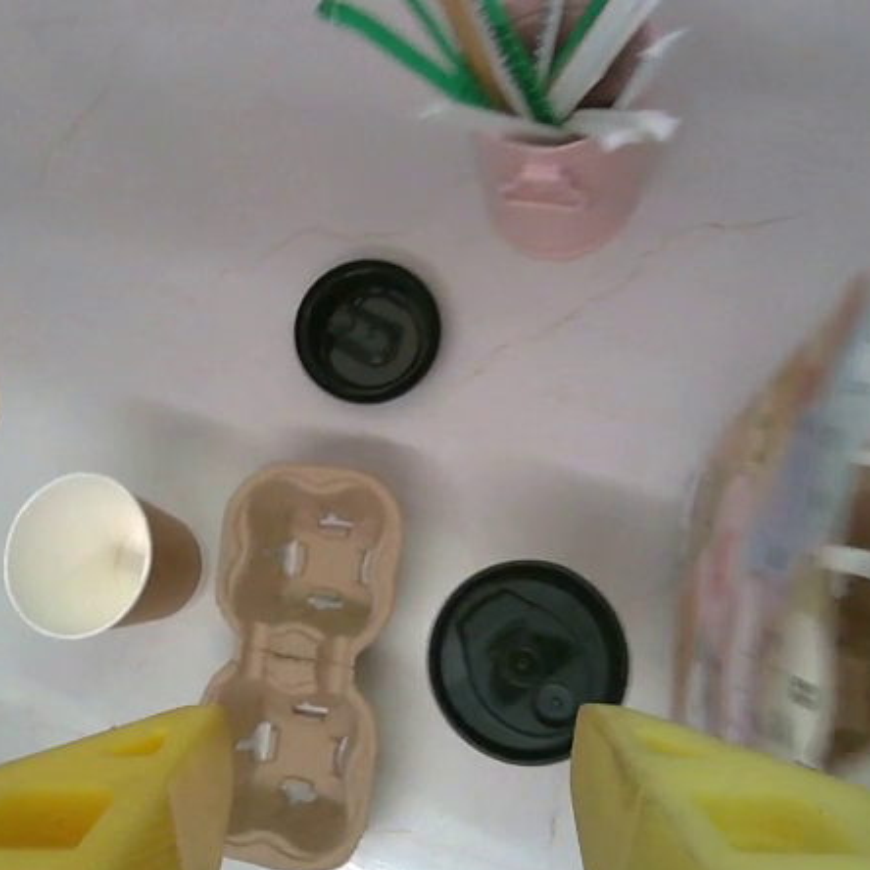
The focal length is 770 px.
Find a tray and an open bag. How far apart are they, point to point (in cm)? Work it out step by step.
Tray: pixel (302, 657), depth ≈ 41.0 cm
Open bag: pixel (810, 571), depth ≈ 18.2 cm
Gap across the image ≈ 16.5 cm
Depth gap = 41.0 - 18.2 = 22.8 cm
Straight-line distance = √(gap across the image² + depth gap²) = √(16.5² + 22.8²) = 28.1 cm
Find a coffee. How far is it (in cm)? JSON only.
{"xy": [530, 663], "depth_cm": 32.6}
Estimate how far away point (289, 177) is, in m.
0.525
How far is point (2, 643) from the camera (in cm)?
50.6
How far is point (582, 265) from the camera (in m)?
0.464
